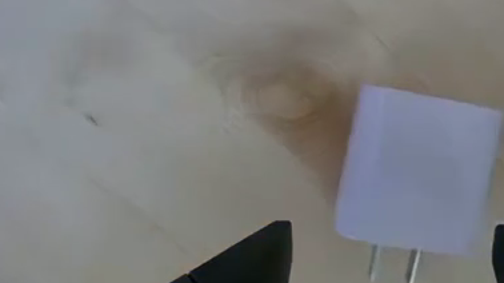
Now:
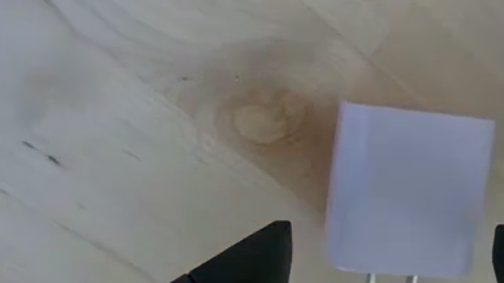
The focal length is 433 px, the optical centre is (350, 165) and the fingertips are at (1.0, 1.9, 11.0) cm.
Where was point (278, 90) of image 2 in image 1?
[304, 71]
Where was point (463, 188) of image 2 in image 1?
[468, 169]
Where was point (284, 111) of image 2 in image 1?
[308, 91]
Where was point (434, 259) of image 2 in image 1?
[437, 236]
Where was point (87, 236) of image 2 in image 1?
[117, 194]
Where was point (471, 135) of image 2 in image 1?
[479, 124]
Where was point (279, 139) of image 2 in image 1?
[301, 117]
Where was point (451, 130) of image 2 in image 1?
[461, 113]
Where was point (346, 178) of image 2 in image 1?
[360, 155]
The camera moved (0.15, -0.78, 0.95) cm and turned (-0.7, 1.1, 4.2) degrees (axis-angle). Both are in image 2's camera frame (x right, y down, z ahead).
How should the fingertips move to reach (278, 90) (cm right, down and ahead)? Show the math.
Same point in image 1: (304, 71)
Lens distortion: small
Without the rotation = (304, 71) rotated by (0.7, -1.1, -4.2) degrees = (288, 69)
Parallax in y = 69 - 90 = -21 px
Pixels from centre = 69 - 165 = -96 px
Depth = (focal length × move down - pixels from centre × move ahead) / parallax = (433 × (-0.78) - (-96) × 0.95) / (-21) = (-337.74 - (-91.2)) / (-21) = -246.54 / (-21) = 11.7 cm
Right of the camera = (x - centre x) × depth / focal length = (278 - 350) × 11.7 / 433 = -1.9 cm
Down from the camera = (y - centre y) × depth / focal length = (90 - 165) × 11.7 / 433 = -2.0 cm
From the fingertips = (right, down, depth) - fingertips = (-1.9, -2.0, 11.7) - (1.0, 1.9, 11.0) = (-2.9, -3.9, 0.7) cm
Between the fingers? no
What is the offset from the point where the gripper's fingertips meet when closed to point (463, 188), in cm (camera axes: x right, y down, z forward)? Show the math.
Same point in image 1: (468, 169)
Lens distortion: small
Without the rotation = (468, 169) rotated by (0.7, -1.1, -4.2) degrees = (459, 155)
Parallax in y = 155 - 188 = -33 px
Pixels from centre = 155 - 165 = -10 px
Depth = (focal length × move down - pixels from centre × move ahead) / parallax = (433 × (-0.78) - (-10) × 0.95) / (-33) = (-337.74 - (-9.5)) / (-33) = -328.24 / (-33) = 9.9 cm
Right of the camera = (x - centre x) × depth / focal length = (463 - 350) × 9.9 / 433 = 2.6 cm
Down from the camera = (y - centre y) × depth / focal length = (188 - 165) × 9.9 / 433 = 0.5 cm
From the fingertips = (right, down, depth) - fingertips = (2.6, 0.5, 9.9) - (1.0, 1.9, 11.0) = (1.6, -1.4, -1.1) cm
Between the fingers? maybe
